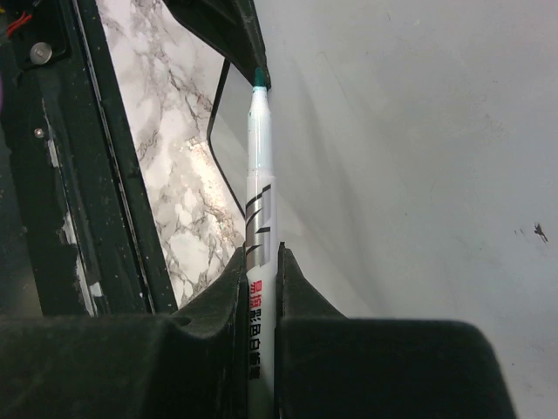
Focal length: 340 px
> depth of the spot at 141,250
391mm.
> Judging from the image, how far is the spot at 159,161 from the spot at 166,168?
13mm.
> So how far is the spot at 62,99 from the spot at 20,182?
113mm.
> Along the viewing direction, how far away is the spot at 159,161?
395mm.
